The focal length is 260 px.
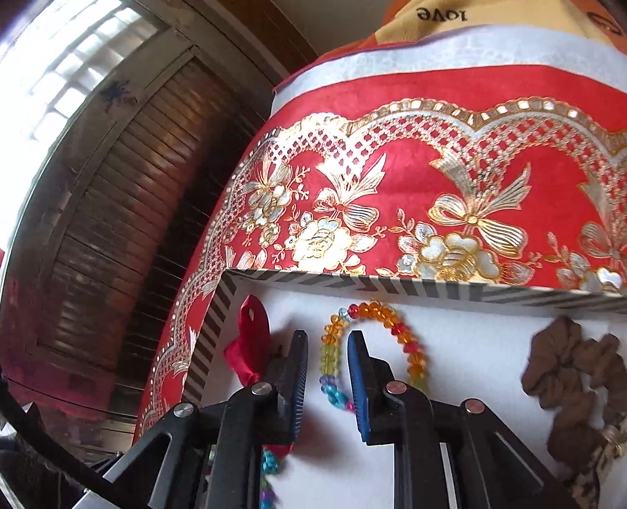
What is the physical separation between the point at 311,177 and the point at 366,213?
0.246ft

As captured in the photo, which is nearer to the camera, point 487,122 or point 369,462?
point 369,462

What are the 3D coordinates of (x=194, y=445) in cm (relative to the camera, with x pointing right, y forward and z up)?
(-3.6, 5.4, -5.5)

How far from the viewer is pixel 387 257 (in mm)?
168

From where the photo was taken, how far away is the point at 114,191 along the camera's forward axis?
0.324m

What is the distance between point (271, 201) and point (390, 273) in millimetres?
164

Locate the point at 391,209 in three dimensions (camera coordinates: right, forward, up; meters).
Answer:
(0.057, 0.183, 0.034)

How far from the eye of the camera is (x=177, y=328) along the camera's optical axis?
284 mm

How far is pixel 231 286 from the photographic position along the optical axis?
20.4 cm

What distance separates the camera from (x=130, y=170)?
339 millimetres

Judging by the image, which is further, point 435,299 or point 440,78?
point 440,78

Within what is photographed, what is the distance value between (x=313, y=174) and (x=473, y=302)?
18.2 cm

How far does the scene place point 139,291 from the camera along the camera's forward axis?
0.383 metres

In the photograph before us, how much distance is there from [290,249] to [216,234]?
0.476ft

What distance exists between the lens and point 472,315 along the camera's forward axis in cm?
11.4

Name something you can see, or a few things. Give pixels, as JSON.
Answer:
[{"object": "orange-and-rainbow faceted bead bracelet", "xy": [376, 347]}, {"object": "crystal bracelet", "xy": [408, 341]}, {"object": "brown fabric scrunchie", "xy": [570, 378]}]

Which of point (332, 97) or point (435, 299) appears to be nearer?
point (435, 299)

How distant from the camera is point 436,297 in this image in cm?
11.6
